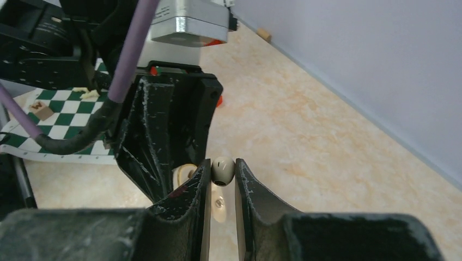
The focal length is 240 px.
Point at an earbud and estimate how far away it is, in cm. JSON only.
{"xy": [223, 162], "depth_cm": 14.0}
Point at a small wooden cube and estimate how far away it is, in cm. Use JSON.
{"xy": [39, 109], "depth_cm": 53.7}
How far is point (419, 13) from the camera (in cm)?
43.1
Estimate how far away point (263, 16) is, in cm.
75.5
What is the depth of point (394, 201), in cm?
47.1
